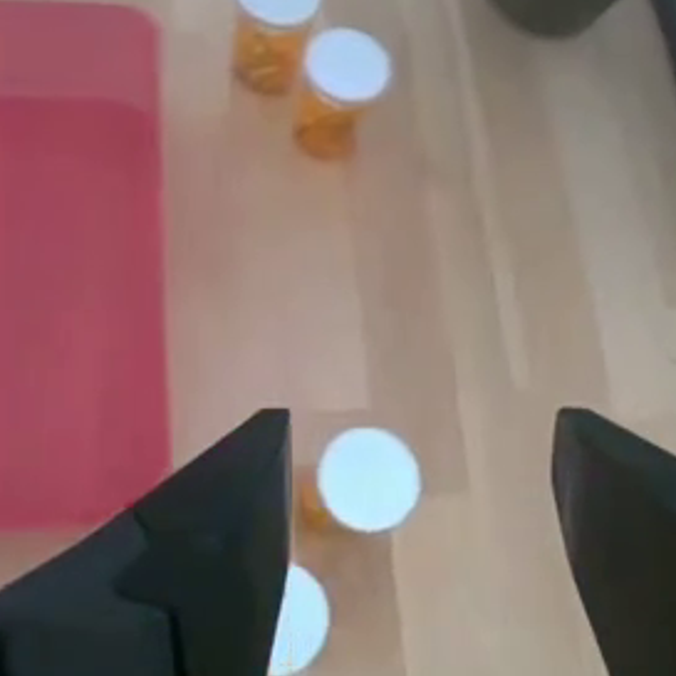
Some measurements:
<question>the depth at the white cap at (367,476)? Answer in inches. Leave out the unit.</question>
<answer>13.7</answer>
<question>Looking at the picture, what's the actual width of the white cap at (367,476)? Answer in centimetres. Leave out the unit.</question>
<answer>4.6</answer>
